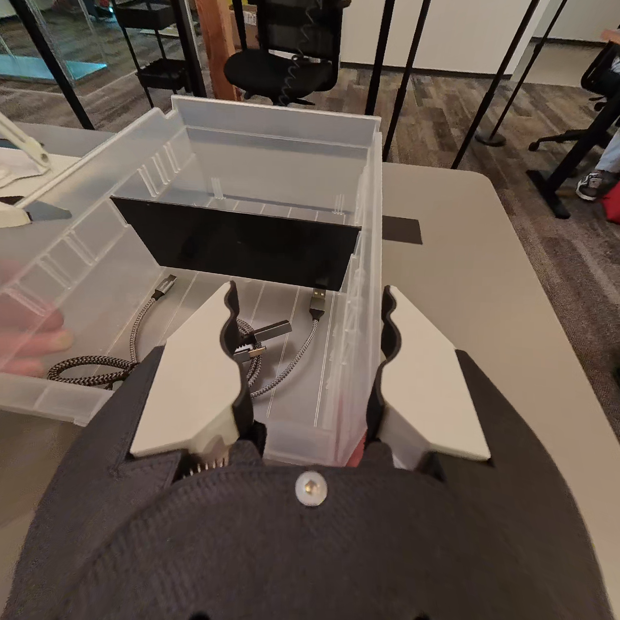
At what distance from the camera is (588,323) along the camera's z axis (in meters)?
1.139

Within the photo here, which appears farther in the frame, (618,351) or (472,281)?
(618,351)

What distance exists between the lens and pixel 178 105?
0.261m

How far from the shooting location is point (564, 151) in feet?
7.107

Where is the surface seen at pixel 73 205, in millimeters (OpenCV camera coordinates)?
(-164, -72, 181)

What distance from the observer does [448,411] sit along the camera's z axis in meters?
0.068

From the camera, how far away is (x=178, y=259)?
0.243 metres

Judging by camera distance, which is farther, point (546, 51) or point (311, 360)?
point (546, 51)

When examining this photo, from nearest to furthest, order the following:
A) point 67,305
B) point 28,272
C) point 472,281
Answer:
point 28,272 → point 67,305 → point 472,281

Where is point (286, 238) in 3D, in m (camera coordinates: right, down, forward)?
(-0.018, -0.056, 0.202)

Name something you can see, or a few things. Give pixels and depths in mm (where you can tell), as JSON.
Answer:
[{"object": "shared clear bin", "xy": [268, 140]}, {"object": "black divider", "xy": [234, 248], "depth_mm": 220}]

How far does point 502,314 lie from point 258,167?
0.301 meters

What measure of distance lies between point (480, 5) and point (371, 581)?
184.36 inches

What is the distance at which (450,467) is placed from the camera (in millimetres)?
57

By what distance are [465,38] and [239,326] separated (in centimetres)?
460.2

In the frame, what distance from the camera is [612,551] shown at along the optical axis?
0.150 meters

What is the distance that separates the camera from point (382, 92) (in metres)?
2.869

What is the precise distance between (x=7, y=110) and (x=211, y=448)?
3.749 meters
